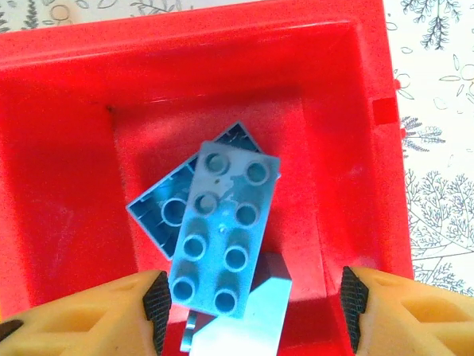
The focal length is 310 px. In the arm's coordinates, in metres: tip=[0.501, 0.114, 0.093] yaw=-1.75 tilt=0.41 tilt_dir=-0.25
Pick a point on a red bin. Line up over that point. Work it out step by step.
Red bin: pixel (66, 172)
Going straight down, the gripper lands at: (252, 259)
Gap right in the picture ~ -0.067 m
Gap up in the picture ~ 0.034 m
Picture right, in the arm's axes = (cos(yaw), sin(yaw)) = (cos(-1.75), sin(-1.75)) = (-0.178, -0.984)
Picture up, in the arm's axes = (-sin(yaw), cos(yaw)) = (0.984, -0.178)
Move = gap right * picture right + gap up * picture up = -0.067 * (-0.178, -0.984) + 0.034 * (0.984, -0.178) = (0.045, 0.060) m
New position = tip + move = (0.501, 0.114) + (0.045, 0.060) = (0.546, 0.174) m
Distance to move = sqrt(0.045**2 + 0.060**2) = 0.075 m
Already lined up (within 0.02 m)? 0.075 >= 0.02, so no
